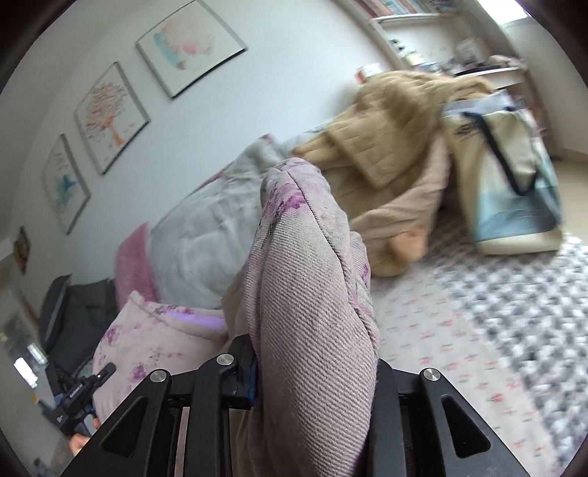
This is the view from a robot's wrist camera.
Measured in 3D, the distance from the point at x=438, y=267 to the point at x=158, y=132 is 145 centimetres.
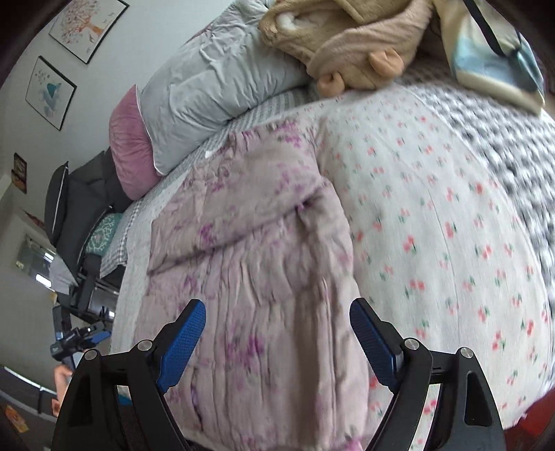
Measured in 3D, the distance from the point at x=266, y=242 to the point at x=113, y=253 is 123 centimetres.
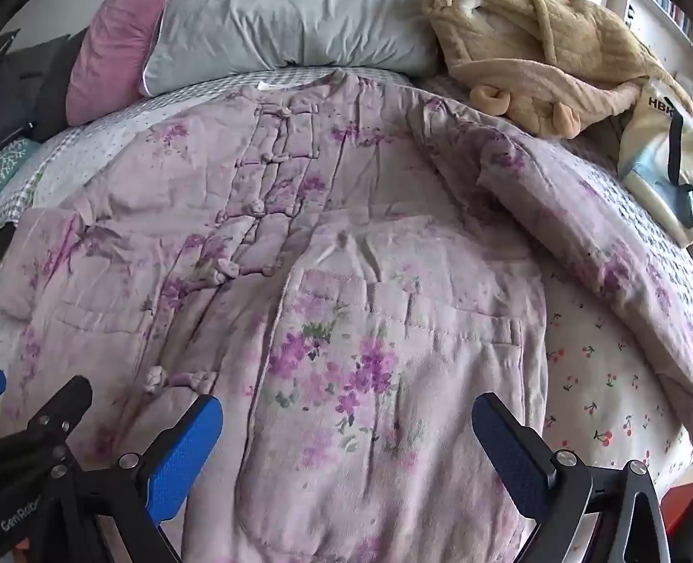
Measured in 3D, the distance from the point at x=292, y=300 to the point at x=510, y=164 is 23 centimetres.
